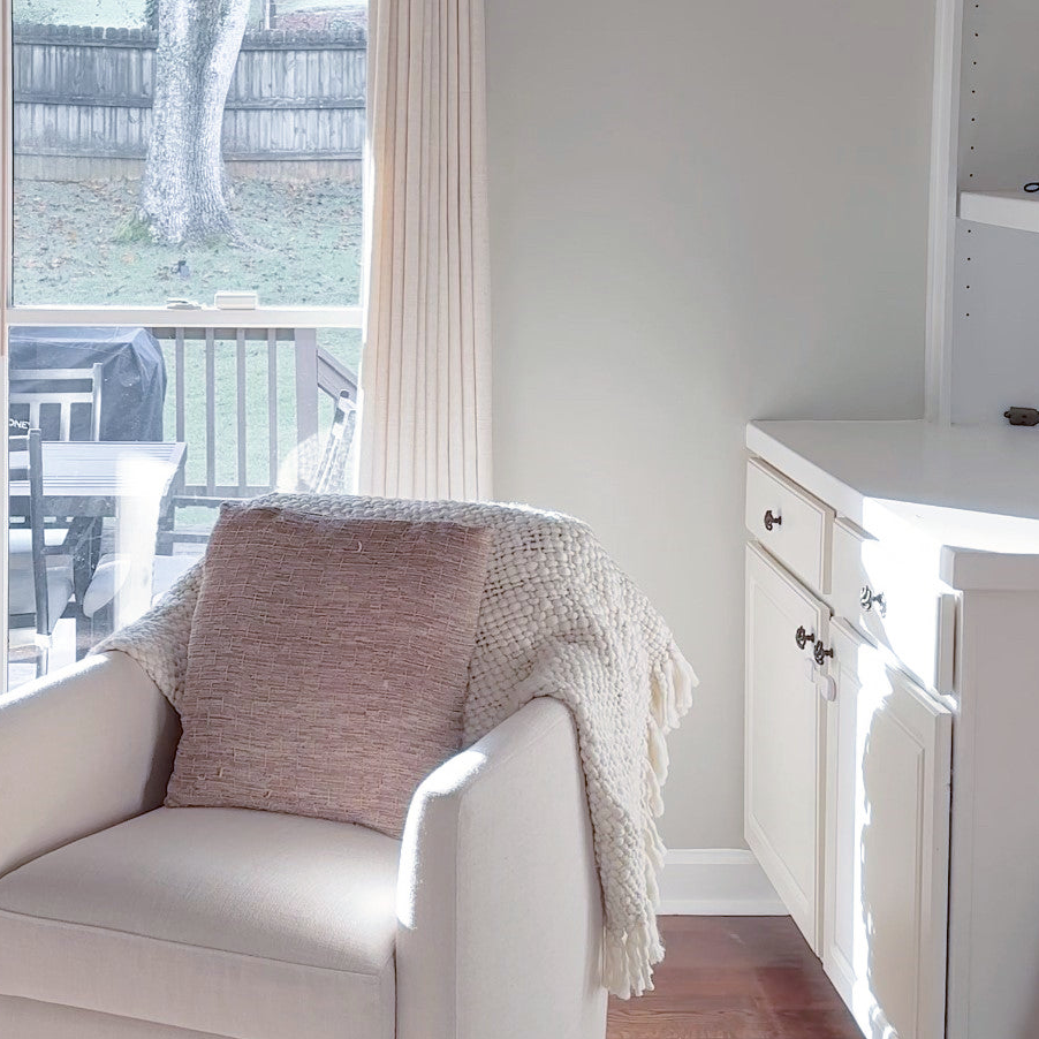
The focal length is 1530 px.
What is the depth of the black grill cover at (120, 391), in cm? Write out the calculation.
Edges: (10, 367), (165, 367)
Real span ≈ 29.9 cm
Apparent span = 165 - 10 = 155 px
Distance = focal length × real span / apparent span = 1530 × 29.9 / 155 = 295.1 cm
